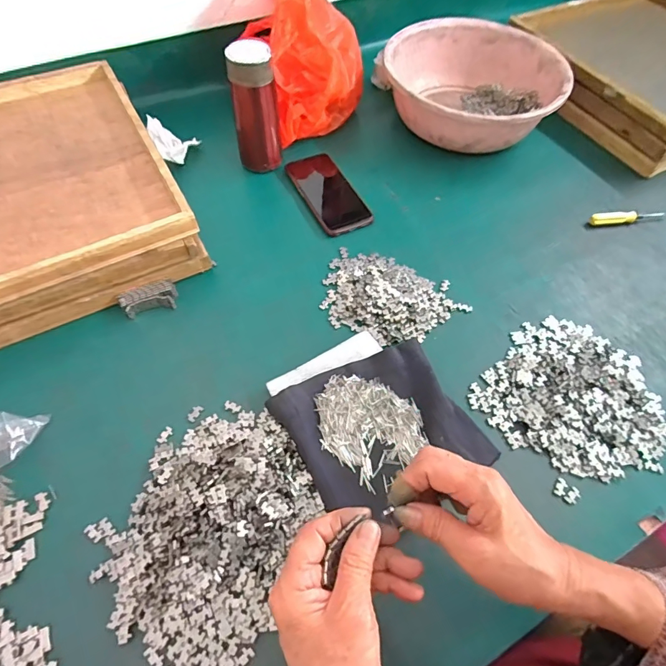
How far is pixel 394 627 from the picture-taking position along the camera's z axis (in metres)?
0.361

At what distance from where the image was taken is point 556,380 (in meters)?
0.467

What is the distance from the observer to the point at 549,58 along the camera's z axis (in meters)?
0.697

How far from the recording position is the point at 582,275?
0.567 m

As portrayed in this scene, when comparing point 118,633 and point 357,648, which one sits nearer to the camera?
point 357,648

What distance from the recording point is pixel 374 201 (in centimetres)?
63.3

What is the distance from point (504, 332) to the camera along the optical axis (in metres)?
0.520

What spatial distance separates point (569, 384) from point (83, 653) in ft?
1.712

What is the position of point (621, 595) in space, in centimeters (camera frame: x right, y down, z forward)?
(18.9, 17.2, 27.0)

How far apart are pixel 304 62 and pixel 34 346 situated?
548 mm

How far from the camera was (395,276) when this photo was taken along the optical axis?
54.9cm

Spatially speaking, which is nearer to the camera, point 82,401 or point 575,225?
point 82,401

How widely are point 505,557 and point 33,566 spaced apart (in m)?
0.396

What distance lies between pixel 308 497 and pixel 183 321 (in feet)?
0.869

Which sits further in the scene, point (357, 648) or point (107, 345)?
point (107, 345)

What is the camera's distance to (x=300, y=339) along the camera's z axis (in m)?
0.517

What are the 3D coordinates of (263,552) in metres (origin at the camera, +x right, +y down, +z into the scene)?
(-0.062, 0.194, 0.372)

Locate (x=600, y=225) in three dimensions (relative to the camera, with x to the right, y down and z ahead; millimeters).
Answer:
(387, -156, 607)

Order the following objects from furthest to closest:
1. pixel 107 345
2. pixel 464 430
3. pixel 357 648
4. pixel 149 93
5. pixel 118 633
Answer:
1. pixel 149 93
2. pixel 107 345
3. pixel 464 430
4. pixel 118 633
5. pixel 357 648

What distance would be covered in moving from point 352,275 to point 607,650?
43.2cm

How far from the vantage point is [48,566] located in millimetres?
376

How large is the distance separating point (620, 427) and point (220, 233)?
0.543 m

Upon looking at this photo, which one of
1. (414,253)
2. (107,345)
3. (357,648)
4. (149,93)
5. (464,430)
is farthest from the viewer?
(149,93)
